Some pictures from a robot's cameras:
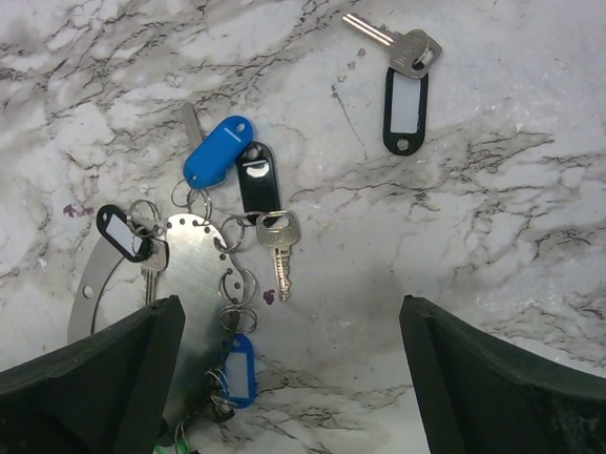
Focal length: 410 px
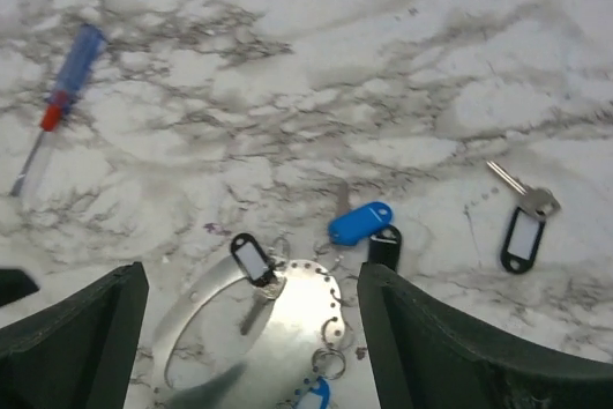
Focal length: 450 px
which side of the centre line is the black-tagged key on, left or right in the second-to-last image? Left.
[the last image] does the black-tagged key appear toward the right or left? Right.
